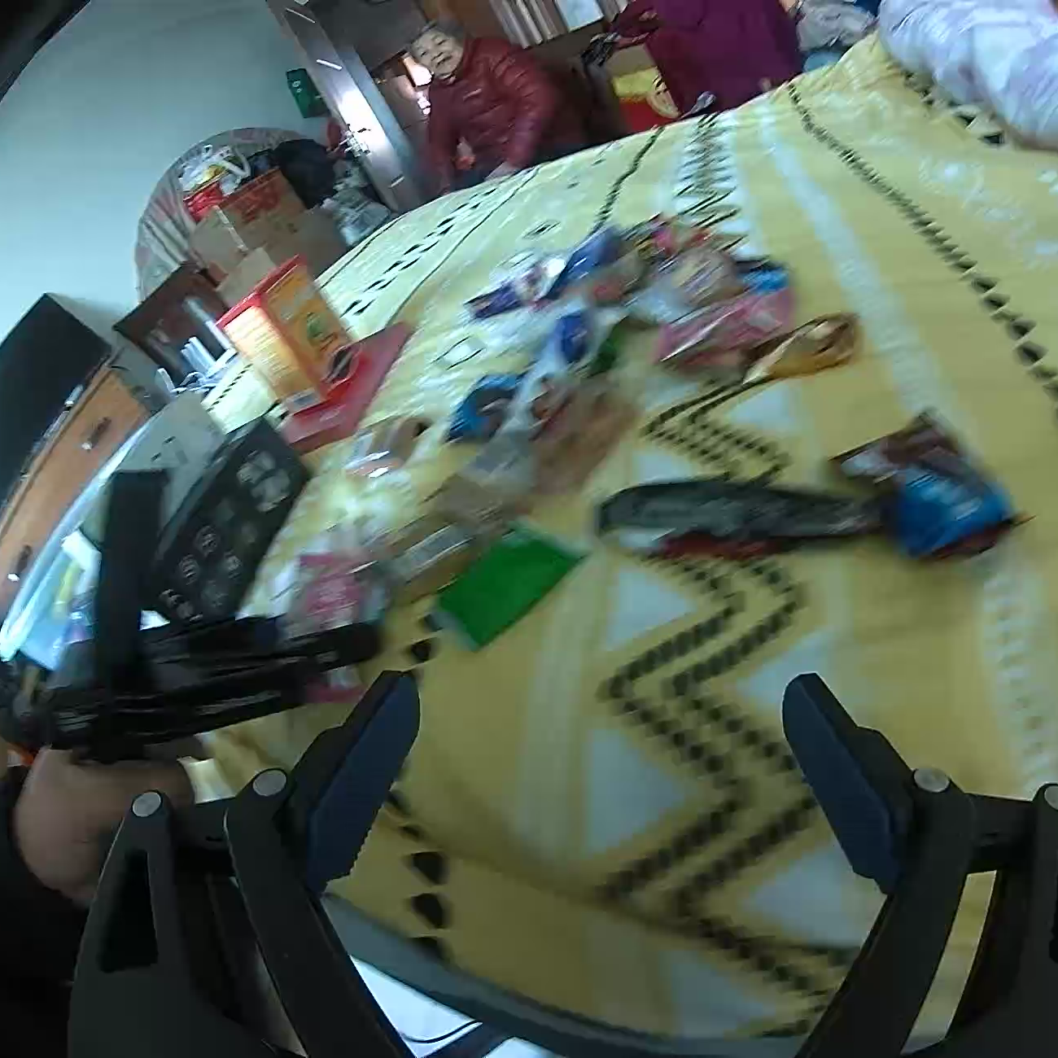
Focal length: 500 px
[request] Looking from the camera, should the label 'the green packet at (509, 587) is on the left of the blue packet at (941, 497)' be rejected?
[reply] no
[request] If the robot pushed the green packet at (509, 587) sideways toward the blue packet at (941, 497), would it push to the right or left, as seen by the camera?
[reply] right
